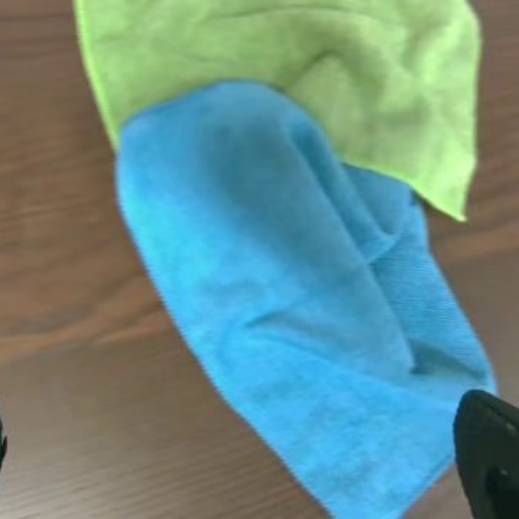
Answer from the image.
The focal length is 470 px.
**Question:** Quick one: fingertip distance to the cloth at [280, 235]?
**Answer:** 193 millimeters

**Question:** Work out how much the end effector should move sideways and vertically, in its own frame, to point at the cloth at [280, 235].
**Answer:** 34 millimeters right / 33 millimeters down

